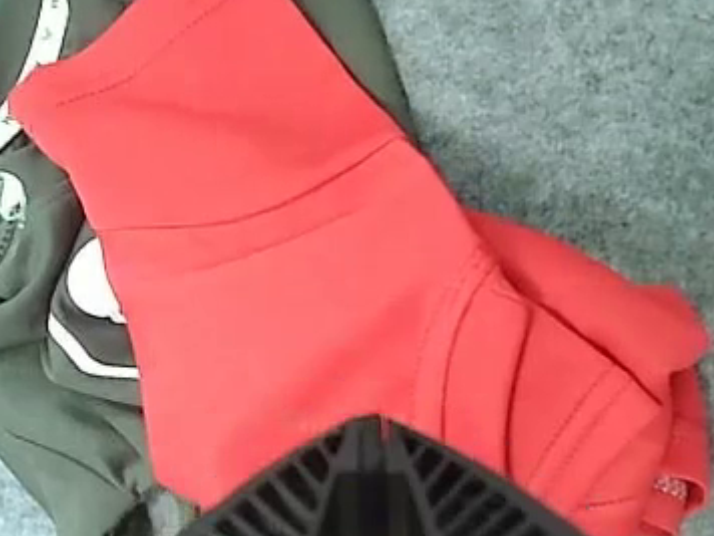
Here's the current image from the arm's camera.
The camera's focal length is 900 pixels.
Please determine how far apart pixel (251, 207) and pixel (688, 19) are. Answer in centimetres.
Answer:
15
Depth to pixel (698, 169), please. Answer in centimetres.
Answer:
28
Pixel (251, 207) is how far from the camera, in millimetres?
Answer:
268
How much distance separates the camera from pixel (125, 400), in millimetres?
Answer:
291
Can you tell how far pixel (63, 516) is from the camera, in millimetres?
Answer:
293
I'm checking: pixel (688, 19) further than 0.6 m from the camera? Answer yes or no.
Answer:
no
